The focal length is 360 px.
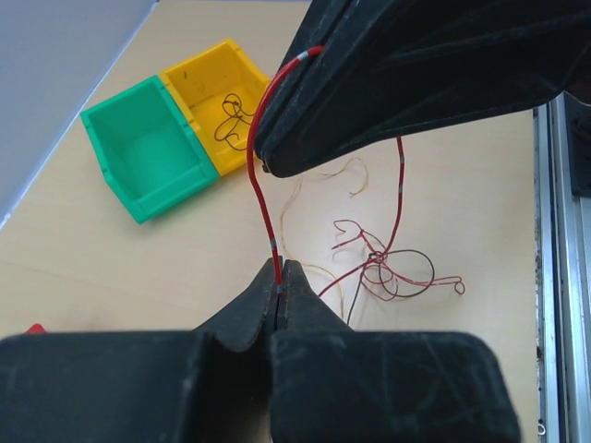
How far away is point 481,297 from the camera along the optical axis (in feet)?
1.256

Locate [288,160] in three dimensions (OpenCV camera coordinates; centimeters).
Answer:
(-0.2, -1.7, 9.1)

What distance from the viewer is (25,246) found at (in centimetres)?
50.0

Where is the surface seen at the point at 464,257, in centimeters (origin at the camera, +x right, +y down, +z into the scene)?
(18.7, 3.4, 40.6)

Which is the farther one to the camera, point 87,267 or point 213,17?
point 213,17

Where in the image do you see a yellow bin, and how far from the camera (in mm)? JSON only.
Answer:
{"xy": [185, 69], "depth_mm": 519}

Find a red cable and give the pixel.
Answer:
(258, 185)

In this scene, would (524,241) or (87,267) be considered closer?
(524,241)

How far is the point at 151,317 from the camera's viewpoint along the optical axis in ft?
1.392

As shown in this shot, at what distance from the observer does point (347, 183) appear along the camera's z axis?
0.474m

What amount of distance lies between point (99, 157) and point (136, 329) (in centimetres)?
21.7

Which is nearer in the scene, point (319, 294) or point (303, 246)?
point (319, 294)

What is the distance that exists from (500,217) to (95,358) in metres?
0.466

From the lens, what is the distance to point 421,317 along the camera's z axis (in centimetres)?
38.2

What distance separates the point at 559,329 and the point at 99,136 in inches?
23.30

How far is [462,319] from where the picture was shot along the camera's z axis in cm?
37.5

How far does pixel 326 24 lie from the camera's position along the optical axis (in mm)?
74

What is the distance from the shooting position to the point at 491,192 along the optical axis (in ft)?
1.439

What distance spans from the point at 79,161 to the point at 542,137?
26.35 inches
